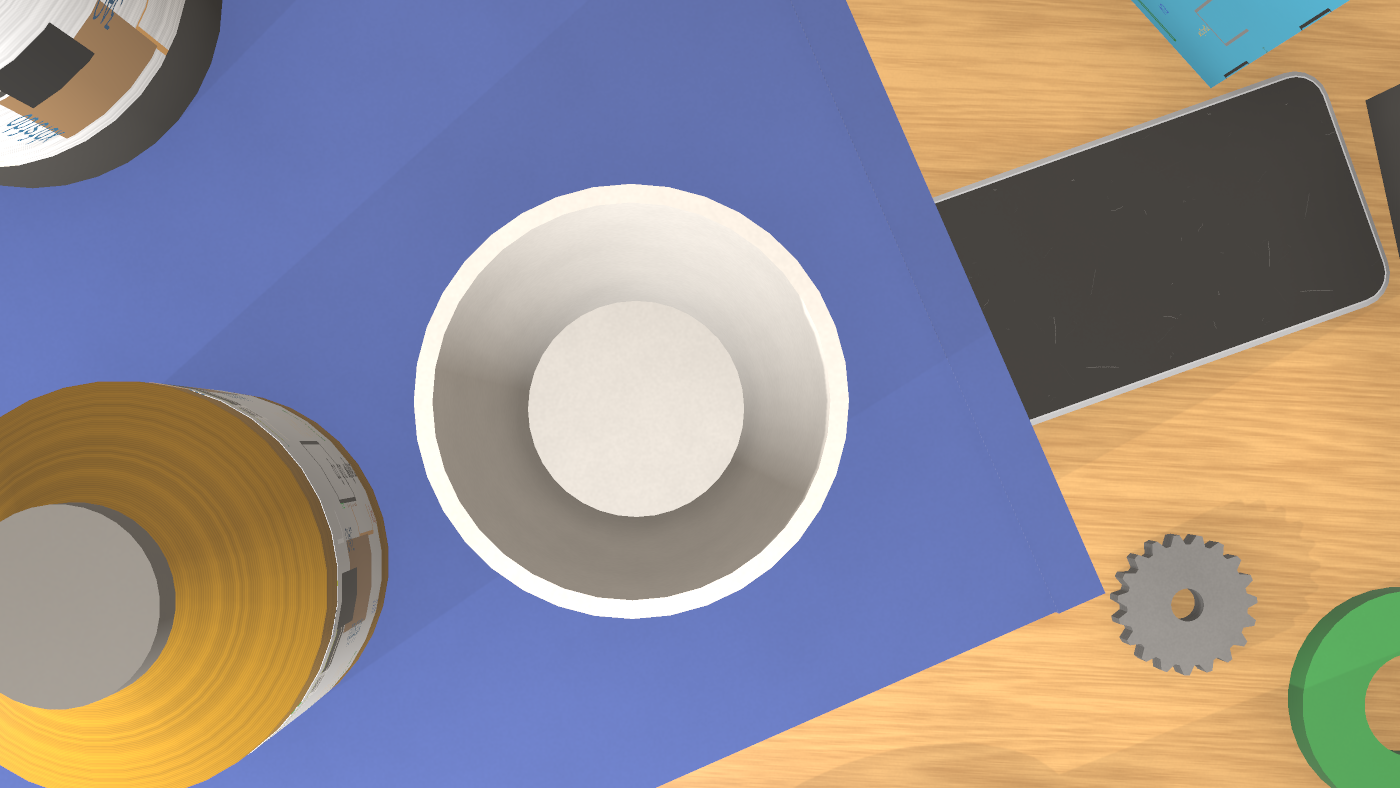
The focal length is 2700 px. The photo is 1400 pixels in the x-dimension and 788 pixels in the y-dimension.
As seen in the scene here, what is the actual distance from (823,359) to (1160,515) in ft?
1.380

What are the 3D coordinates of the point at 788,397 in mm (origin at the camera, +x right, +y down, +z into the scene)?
(16, 1, 479)

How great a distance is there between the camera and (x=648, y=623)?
0.541 metres

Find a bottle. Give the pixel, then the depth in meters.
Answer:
(173,580), 0.412 meters

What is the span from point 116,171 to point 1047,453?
37.7cm

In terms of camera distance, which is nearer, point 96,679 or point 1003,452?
point 96,679

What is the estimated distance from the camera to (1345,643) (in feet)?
2.684

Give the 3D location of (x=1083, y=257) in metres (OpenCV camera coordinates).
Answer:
(0.118, -0.042, 0.830)

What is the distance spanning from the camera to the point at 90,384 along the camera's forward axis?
439 millimetres

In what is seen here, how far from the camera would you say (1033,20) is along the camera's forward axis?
0.839 m

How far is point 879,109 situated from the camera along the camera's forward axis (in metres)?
0.543

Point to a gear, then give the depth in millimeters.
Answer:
(1209, 611), 823 millimeters

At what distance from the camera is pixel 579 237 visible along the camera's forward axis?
1.503 feet

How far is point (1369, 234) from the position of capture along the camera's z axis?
831 mm

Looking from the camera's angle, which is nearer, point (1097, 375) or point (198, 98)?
point (198, 98)

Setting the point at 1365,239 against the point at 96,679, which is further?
the point at 1365,239

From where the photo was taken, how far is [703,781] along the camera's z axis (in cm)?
83.3

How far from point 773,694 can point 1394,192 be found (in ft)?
1.217

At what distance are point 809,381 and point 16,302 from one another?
0.178 metres
